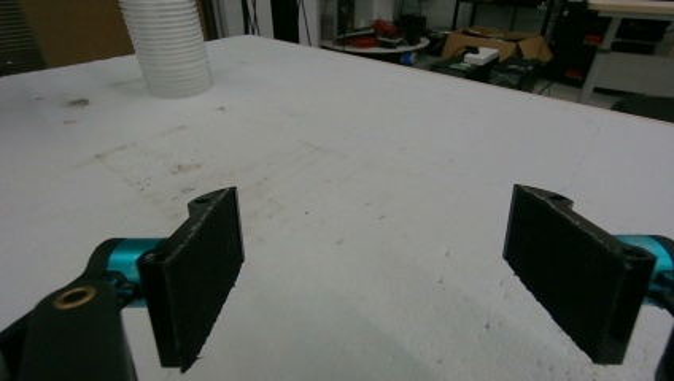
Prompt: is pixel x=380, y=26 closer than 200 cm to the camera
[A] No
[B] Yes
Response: A

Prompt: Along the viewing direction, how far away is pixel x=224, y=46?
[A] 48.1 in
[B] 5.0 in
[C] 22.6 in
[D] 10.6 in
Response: C

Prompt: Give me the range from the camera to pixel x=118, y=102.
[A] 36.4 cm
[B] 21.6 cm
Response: A

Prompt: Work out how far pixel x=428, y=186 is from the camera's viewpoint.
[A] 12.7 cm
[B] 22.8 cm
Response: B

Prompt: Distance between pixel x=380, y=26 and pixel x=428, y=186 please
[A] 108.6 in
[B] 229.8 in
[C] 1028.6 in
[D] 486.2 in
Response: A

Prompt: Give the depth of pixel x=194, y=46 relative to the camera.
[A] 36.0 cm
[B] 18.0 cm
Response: A

